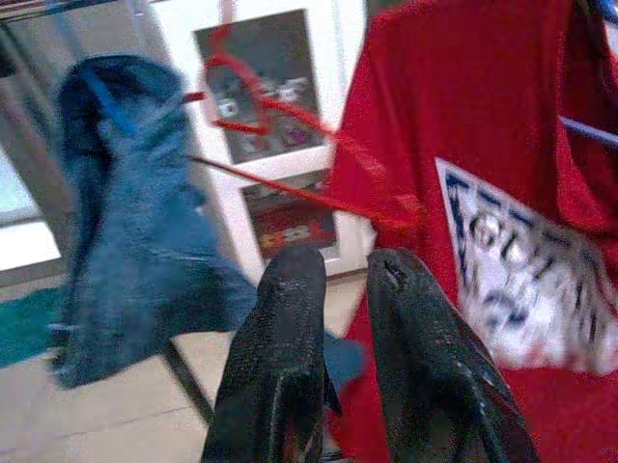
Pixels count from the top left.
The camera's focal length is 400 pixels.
> Would you say the point at column 71, row 132 or the point at column 480, row 214 is farther from the camera?
[A] the point at column 71, row 132 [B] the point at column 480, row 214
[B]
> Would you say the point at column 251, row 206 or the point at column 555, row 258 is farther from the camera?
[A] the point at column 555, row 258 [B] the point at column 251, row 206
[B]
> Would you say the point at column 71, row 158 or the point at column 429, row 385 is farther from the camera?
[A] the point at column 71, row 158 [B] the point at column 429, row 385
[A]
> What is the depth value of the point at column 508, row 315?
[A] 7.7 cm [B] 22.1 cm [C] 37.4 cm [D] 13.0 cm
[C]
> Distance between the point at column 508, row 315 and the point at column 71, row 158 please
[A] 78.5 cm [B] 40.3 cm
[B]
